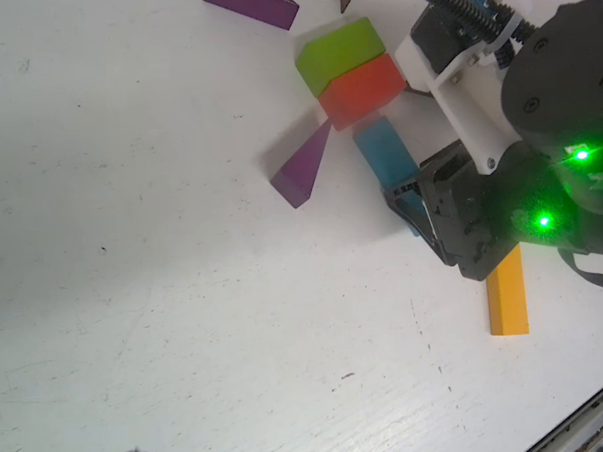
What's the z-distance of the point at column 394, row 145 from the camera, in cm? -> 33.6 centimetres
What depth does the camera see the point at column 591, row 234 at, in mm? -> 165 millimetres
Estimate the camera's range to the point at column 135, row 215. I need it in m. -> 0.288 metres
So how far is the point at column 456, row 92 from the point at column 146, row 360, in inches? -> 8.9 inches
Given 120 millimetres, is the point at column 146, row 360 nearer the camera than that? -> No
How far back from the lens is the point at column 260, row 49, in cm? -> 33.7 centimetres
